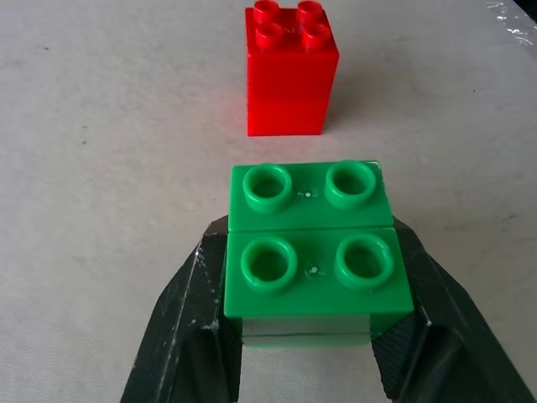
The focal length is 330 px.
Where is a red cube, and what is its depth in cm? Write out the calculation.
Location: (294, 54)
Opposite edges: (247, 68), (336, 66)
Apparent size = sqrt((336 - 247)^2 + (68 - 66)^2) = 89 px
True size: about 3.1 cm
Distance = focal length * true size / apparent size = 330 * 3.1 / 89 = 11.5 cm
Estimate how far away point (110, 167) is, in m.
0.13
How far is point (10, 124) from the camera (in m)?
0.14
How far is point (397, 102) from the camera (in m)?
0.16
